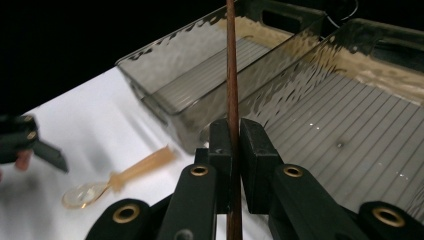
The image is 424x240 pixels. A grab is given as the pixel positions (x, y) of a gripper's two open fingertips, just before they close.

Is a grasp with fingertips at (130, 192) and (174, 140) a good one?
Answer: No

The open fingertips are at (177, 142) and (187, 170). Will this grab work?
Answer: No

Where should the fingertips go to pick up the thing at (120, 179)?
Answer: [[137, 160], [145, 182]]

